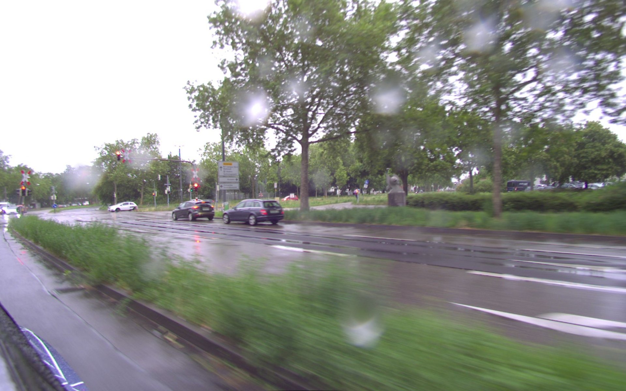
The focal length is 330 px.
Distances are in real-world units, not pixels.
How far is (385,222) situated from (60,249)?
13.0 m

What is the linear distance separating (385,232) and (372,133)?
853 centimetres

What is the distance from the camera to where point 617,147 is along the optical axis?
40.2 meters

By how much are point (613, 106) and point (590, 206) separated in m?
8.04

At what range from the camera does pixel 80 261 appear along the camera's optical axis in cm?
817

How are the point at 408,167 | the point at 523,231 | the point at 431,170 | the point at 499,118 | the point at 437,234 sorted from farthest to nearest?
the point at 431,170, the point at 408,167, the point at 499,118, the point at 437,234, the point at 523,231

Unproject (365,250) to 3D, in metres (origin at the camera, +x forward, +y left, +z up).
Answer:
(9.50, -1.66, -1.60)

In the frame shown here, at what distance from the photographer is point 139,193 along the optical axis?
77.3m

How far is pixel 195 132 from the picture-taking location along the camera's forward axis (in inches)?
890

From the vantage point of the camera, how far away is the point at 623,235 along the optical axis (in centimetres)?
1021

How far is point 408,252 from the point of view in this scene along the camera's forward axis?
363 inches

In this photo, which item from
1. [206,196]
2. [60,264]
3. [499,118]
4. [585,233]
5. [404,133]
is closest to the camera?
[60,264]

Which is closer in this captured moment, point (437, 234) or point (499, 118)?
point (437, 234)

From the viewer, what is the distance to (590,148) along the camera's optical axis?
41338 millimetres

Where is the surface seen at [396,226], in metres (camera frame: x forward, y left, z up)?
(15.56, -4.21, -1.50)

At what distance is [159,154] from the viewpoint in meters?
68.8

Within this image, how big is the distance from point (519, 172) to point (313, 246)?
39936 mm

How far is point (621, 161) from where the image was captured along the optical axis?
39908mm

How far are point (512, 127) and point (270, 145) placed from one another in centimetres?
1564

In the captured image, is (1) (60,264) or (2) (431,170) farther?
(2) (431,170)

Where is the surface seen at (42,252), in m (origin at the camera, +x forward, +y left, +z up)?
(10.41, 8.51, -1.80)

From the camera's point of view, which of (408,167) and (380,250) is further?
(408,167)

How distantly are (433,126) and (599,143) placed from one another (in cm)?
3981
